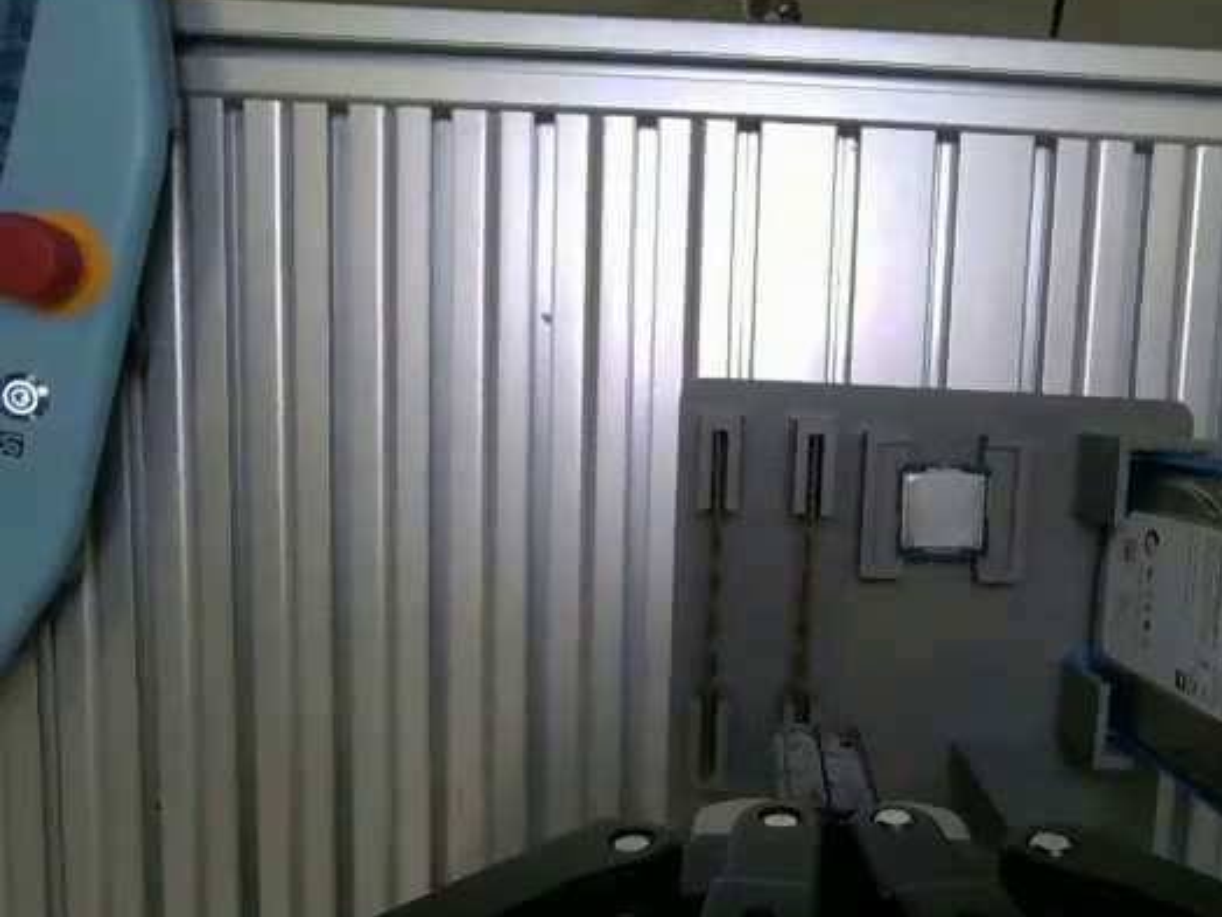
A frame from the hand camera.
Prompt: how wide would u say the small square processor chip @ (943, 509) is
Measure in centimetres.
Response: 3.3

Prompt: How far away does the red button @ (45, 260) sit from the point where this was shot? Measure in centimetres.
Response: 30.7

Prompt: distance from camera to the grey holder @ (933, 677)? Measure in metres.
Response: 0.375

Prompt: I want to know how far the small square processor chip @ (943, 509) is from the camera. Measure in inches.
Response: 14.0

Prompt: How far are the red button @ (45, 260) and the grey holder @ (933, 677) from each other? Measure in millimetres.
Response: 354

